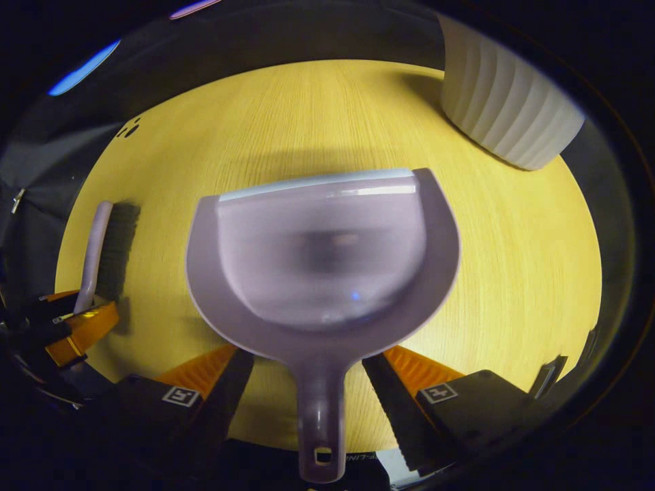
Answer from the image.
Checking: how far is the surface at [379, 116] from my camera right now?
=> ~25.4 cm
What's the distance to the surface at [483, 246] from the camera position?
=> ~19.3 cm
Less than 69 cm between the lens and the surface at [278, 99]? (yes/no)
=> yes
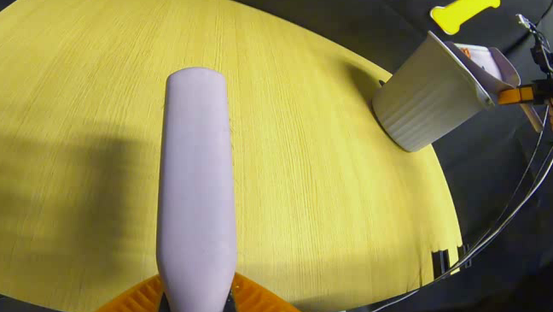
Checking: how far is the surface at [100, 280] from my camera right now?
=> ~17.9 cm
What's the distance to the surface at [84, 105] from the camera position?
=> ~25.2 cm
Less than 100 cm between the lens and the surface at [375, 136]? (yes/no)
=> yes
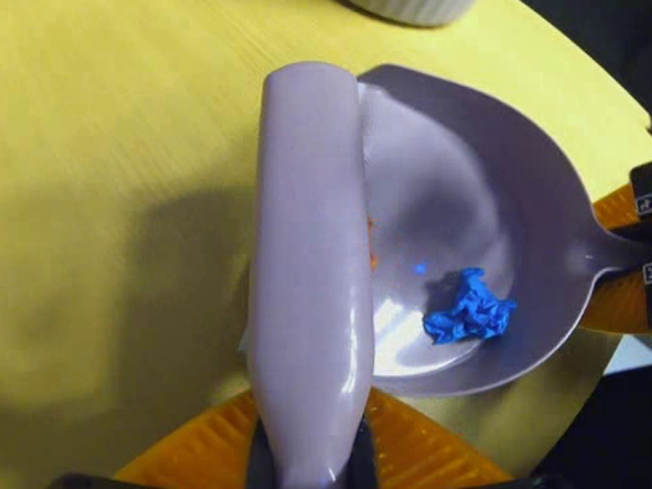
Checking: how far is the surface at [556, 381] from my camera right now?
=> ~25.1 cm
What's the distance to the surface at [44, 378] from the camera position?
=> ~18.2 cm
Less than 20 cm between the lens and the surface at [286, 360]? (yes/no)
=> yes
